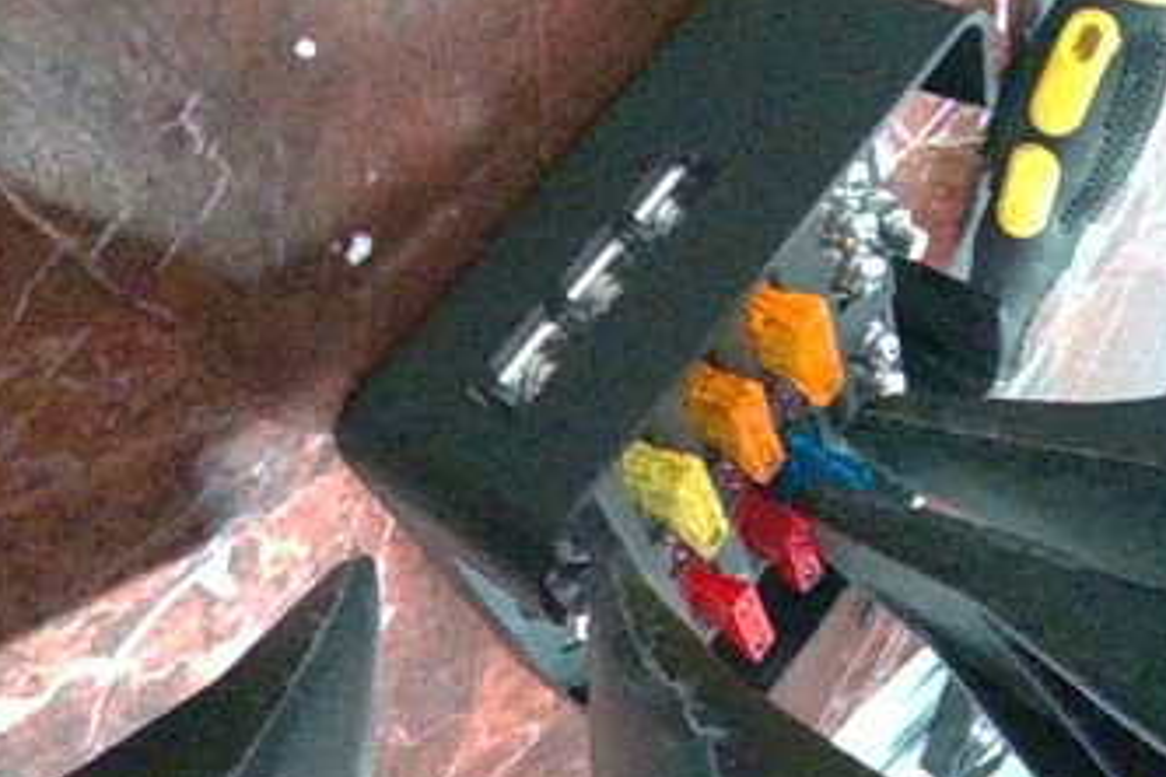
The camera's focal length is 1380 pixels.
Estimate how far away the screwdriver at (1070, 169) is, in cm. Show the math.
Actual size ≈ 2.4 cm
Opposite edges: (992, 130), (1114, 191)
Apparent size = √((1114 - 992)² + (191 - 130)²) = 136 px
Distance from the camera = focal length × actual size / apparent size = 1380 × 2.4 / 136 = 24.4 cm
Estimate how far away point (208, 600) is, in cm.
15.7
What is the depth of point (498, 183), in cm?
16.1
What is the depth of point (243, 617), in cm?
16.3
